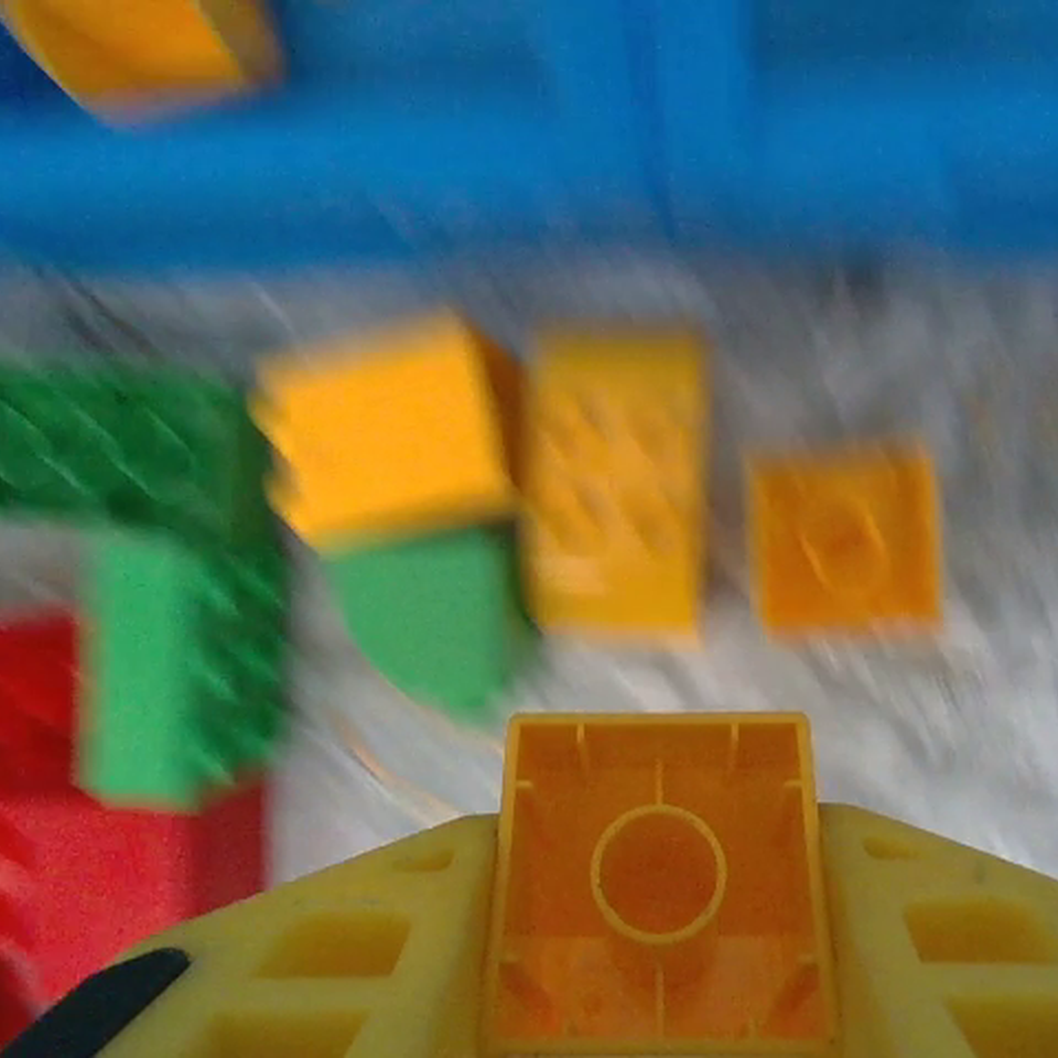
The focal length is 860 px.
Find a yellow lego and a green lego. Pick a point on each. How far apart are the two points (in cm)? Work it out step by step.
Yellow lego: at (616, 435), depth ≈ 15.7 cm
Green lego: at (430, 605), depth ≈ 15.1 cm
Difference across the image ≈ 4.4 cm
Depth difference = 15.7 - 15.1 = 0.6 cm
Total distance = sqrt(difference across the image^2 + depth difference^2) = sqrt(4.4^2 + 0.6^2) = 4.4 cm
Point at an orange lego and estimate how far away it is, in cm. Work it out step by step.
Position in the image: (847, 549)
Opposite edges: (750, 545), (937, 537)
Apparent size = sqrt((937 - 750)^2 + (545 - 537)^2) = 187 px
Actual size ≈ 3.2 cm
Depth = focal length * actual size / apparent size = 860 * 3.2 / 187 = 14.7 cm
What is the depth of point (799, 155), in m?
0.119
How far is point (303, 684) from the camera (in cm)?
18.6
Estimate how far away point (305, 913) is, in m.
0.071
